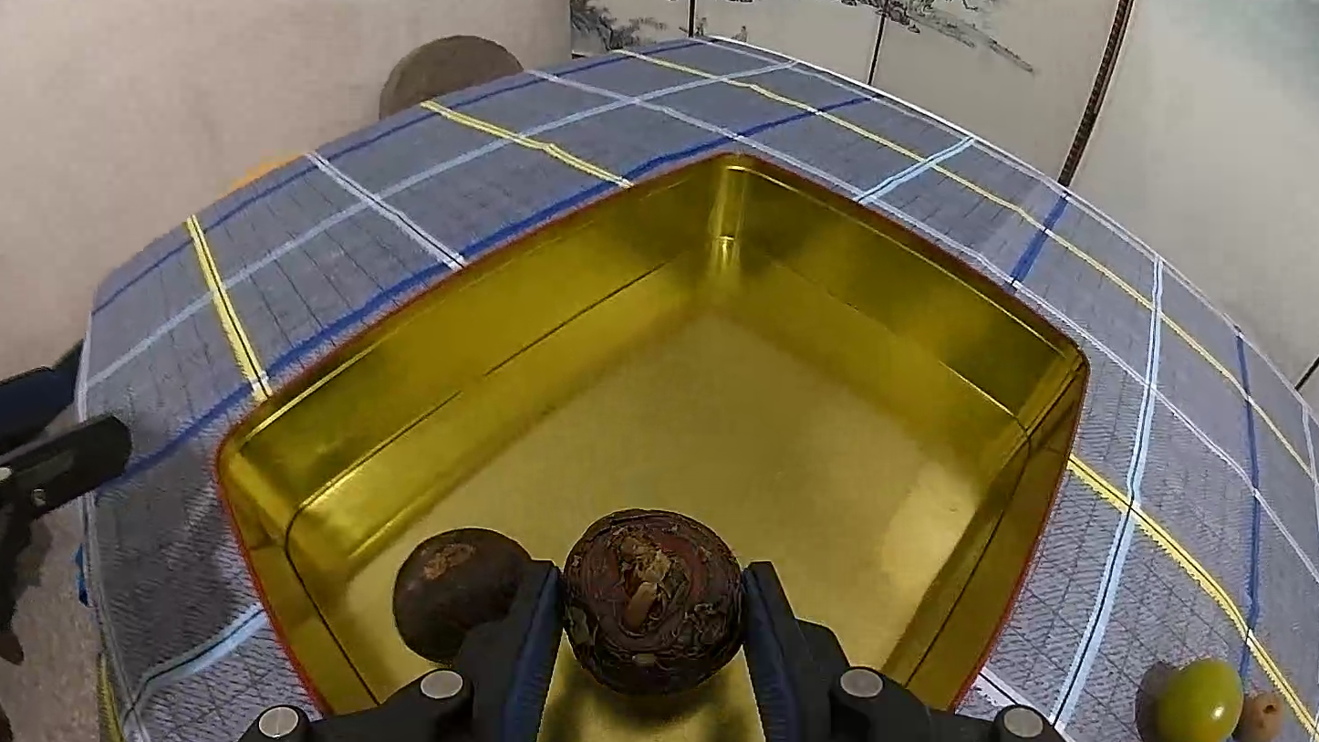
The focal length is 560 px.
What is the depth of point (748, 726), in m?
0.13
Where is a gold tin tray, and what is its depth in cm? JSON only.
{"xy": [732, 346], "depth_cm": 21.9}
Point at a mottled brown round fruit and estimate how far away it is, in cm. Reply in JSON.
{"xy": [651, 580], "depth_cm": 10.1}
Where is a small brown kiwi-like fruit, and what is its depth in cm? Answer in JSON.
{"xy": [459, 580], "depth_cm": 12.8}
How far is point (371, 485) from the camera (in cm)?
17.3
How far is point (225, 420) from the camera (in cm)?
19.1
